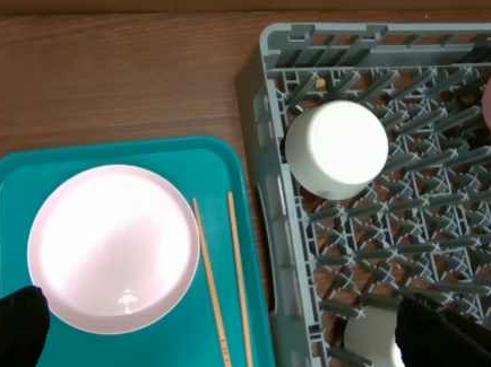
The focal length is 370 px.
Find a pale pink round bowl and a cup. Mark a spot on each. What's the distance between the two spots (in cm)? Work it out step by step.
Pale pink round bowl: at (113, 248), depth ≈ 42.6 cm
Cup: at (337, 141), depth ≈ 40.2 cm
Difference across the image ≈ 28.0 cm
Depth difference = 42.6 - 40.2 = 2.4 cm
Total distance = sqrt(difference across the image^2 + depth difference^2) = sqrt(28.0^2 + 2.4^2) = 28.1 cm
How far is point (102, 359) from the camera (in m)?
0.400
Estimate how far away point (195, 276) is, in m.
0.435
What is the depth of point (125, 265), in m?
0.424
